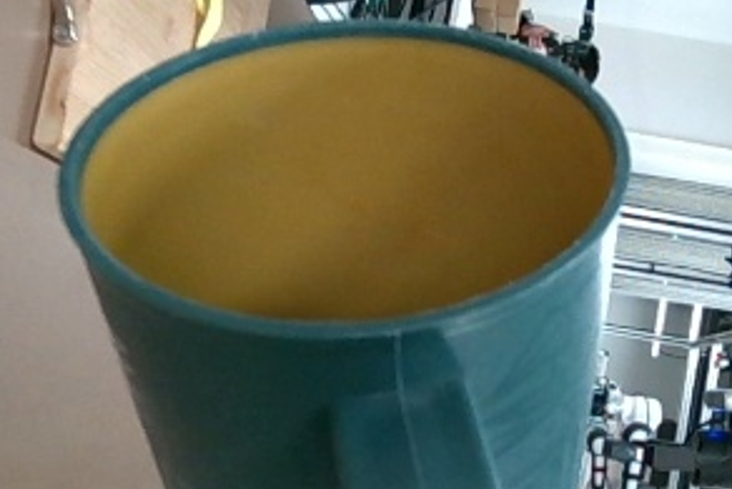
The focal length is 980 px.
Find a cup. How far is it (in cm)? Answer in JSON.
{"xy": [342, 229], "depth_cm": 18.2}
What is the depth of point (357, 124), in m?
0.172
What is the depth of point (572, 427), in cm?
14.0
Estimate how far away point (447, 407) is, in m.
0.112
